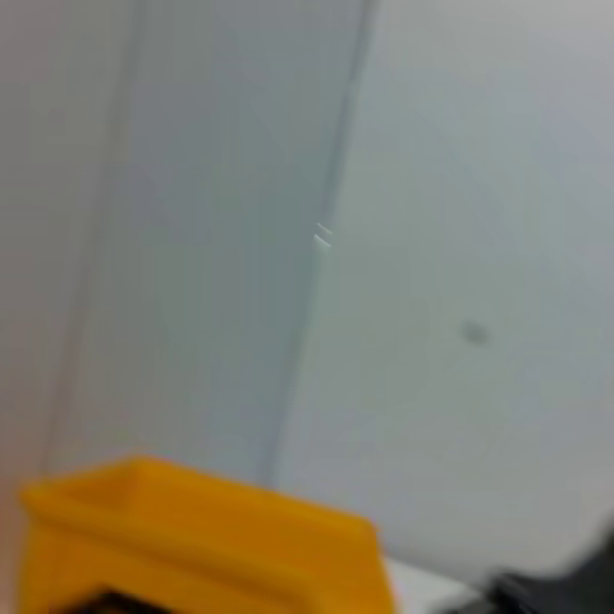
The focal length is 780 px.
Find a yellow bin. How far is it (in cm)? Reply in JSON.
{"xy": [206, 551], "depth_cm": 41.6}
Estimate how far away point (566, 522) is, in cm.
81.1
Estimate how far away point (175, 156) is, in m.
0.638
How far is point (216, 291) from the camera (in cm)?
73.8
